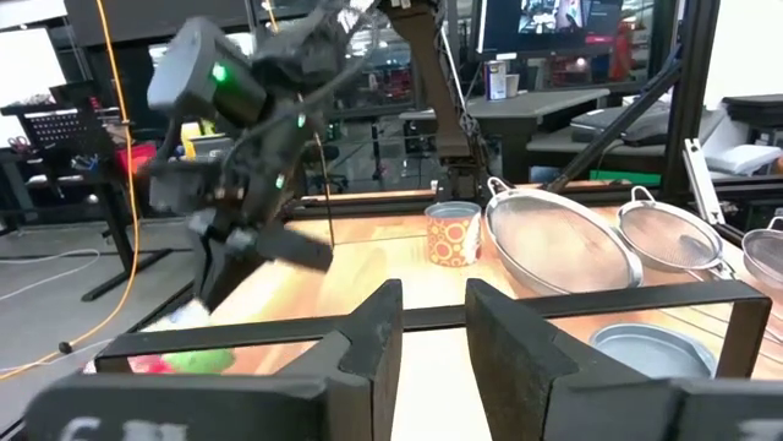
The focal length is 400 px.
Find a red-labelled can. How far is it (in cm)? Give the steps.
Pixel: (453, 216)
Endpoints: (453, 201), (453, 266)
Size in the image = 266 - 201 = 65 px
True size: about 7.6 cm
Depth = focal length * true size / size in the image = 400 * 7.6 / 65 = 46.8 cm
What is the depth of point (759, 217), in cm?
66.0
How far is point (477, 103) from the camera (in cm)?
126.5
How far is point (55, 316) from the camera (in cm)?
215.3
